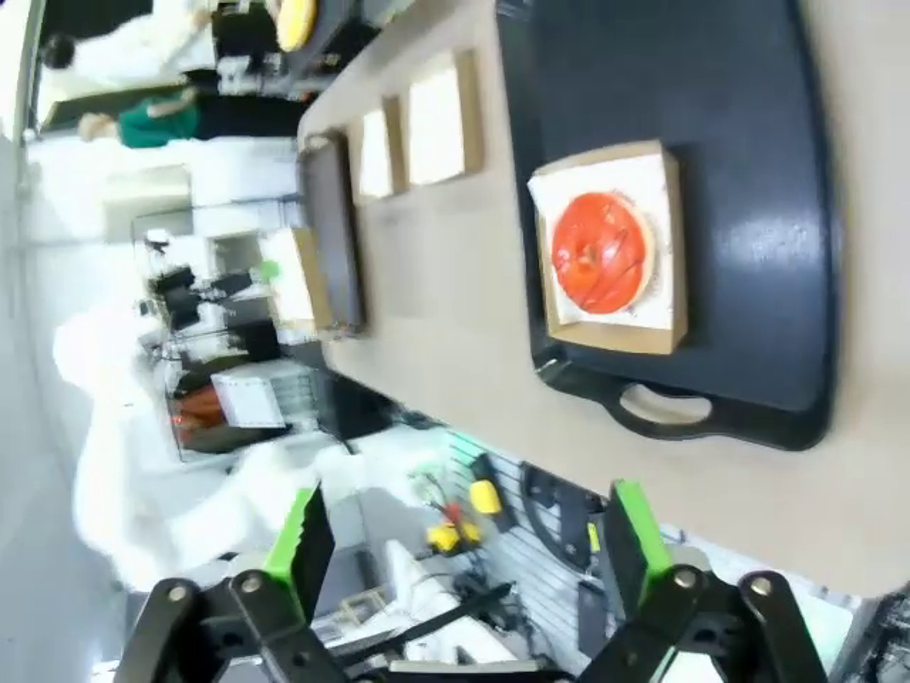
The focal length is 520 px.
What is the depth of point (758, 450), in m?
0.321
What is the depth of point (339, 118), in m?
0.871
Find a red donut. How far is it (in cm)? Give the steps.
Location: (603, 253)
Endpoints: (599, 192), (599, 313)
Size in pixels = 313 - 192 = 121 px
Real size ≈ 9.3 cm
Depth = focal length · real size / size in pixels = 520 · 9.3 / 121 = 40.0 cm
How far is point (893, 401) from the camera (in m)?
0.227
